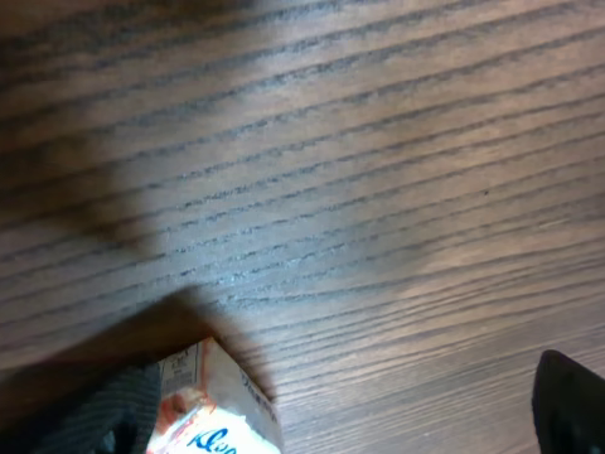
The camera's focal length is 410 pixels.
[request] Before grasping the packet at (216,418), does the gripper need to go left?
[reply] yes
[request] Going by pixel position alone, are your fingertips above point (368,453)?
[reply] yes
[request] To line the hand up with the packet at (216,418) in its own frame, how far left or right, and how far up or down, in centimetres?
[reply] left 3.3 cm, down 2.4 cm
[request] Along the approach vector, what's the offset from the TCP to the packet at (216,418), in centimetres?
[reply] roughly 0.7 cm
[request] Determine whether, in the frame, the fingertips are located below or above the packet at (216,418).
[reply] above
